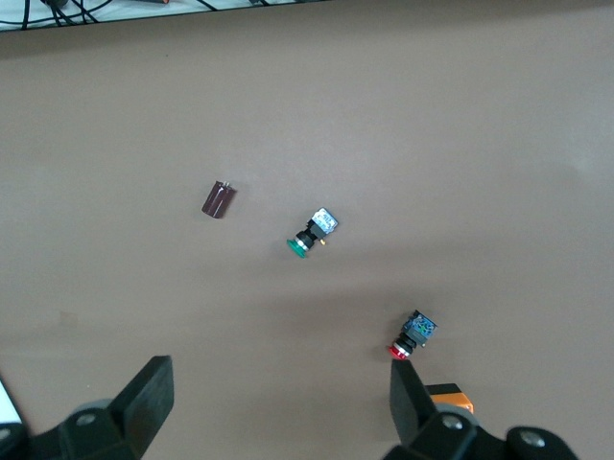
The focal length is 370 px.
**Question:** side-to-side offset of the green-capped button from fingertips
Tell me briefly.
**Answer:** For the green-capped button: 0.017 m to the right.

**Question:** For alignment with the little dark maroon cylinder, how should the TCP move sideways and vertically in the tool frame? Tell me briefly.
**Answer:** Just 0.122 m to the left and 0.061 m up.

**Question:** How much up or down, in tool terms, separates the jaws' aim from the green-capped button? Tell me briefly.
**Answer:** Approximately 0.010 m up.

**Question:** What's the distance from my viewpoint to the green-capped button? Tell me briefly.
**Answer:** Maybe 0.558 m.

